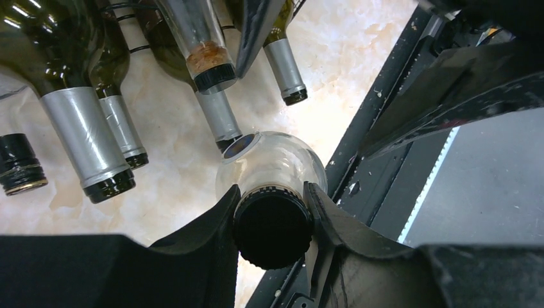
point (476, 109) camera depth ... 11.8 centimetres
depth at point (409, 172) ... 41.8 centimetres
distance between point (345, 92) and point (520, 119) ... 35.0 centimetres
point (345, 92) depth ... 39.3 centimetres
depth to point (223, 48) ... 18.6 centimetres
